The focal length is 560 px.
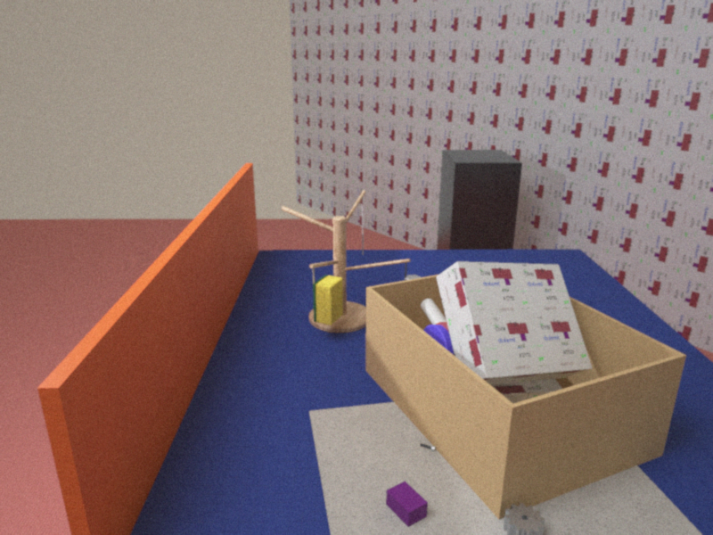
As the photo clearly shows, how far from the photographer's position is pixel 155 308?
0.81 meters

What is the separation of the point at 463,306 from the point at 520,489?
0.26 meters

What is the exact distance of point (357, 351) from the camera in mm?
1136

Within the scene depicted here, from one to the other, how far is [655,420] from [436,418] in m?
0.31

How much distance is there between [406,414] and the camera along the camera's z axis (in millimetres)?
930

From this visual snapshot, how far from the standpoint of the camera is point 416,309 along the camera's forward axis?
1062mm

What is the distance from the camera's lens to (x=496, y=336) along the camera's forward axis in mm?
816

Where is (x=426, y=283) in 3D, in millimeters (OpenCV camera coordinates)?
(130, 29, 1051)

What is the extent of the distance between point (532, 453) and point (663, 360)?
9.10 inches

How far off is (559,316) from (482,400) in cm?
24.8

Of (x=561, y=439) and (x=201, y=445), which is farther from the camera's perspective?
(x=201, y=445)

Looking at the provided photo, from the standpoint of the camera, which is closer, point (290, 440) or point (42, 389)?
point (42, 389)

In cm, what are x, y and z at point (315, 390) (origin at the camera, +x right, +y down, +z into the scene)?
(-7.2, 21.8, 100.7)

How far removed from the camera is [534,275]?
2.954 feet

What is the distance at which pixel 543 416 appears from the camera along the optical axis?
27.38 inches

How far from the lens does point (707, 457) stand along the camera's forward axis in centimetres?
84.0

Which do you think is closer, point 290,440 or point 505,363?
point 505,363
